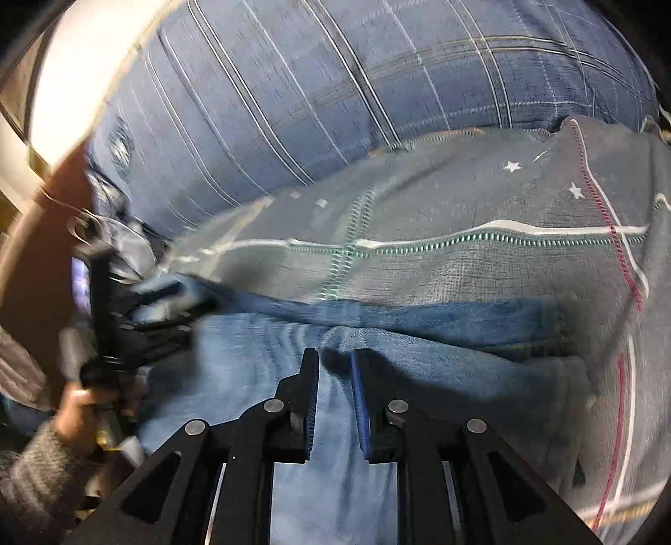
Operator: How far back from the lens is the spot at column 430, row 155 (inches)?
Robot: It's 9.4 inches away.
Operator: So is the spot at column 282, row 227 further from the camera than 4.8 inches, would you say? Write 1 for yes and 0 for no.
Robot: 1
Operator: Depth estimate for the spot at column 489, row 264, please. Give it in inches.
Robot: Approximately 5.6 inches.
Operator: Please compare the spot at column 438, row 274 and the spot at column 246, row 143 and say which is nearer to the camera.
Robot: The spot at column 438, row 274 is nearer the lens.
